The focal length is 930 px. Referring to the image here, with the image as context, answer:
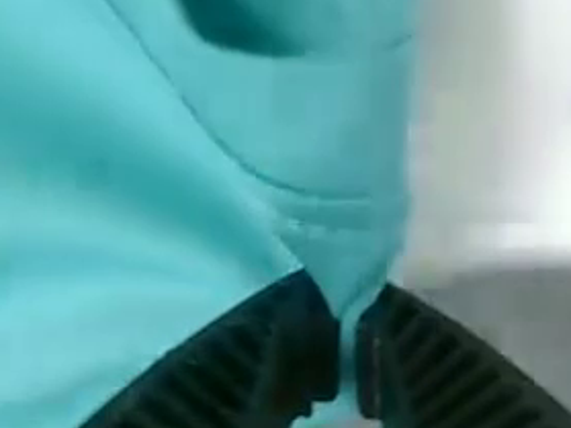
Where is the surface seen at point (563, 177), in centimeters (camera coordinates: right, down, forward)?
(5.4, -0.7, 17.5)

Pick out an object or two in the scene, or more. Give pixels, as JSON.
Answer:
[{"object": "teal shirt", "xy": [15, 109]}]

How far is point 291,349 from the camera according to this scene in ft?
0.403

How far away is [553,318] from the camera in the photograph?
0.191 m

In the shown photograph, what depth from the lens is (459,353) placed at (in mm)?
117

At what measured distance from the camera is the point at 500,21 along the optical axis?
16.2 centimetres

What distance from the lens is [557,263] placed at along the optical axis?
0.185 metres

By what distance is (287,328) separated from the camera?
0.408 ft

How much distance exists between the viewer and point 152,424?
4.14 inches

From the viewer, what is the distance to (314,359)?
0.129 metres
